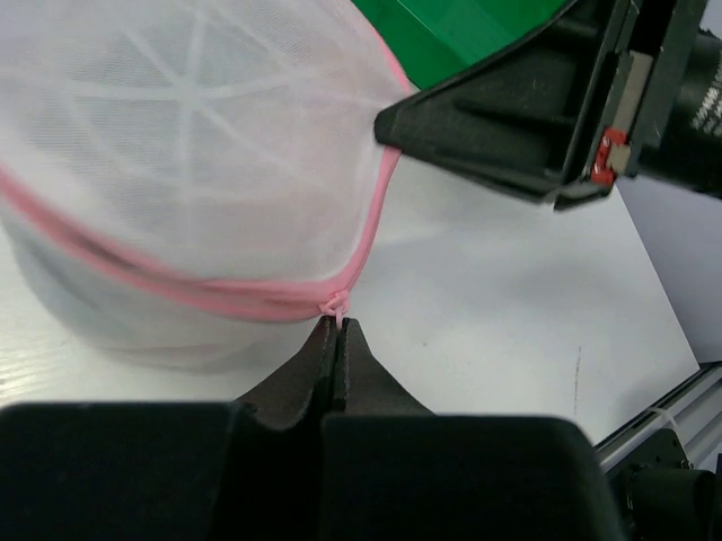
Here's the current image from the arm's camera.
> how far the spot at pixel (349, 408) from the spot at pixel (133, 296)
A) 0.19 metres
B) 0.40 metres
A
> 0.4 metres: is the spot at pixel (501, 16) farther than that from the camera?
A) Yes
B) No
A
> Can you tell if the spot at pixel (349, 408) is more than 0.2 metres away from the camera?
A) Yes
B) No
B
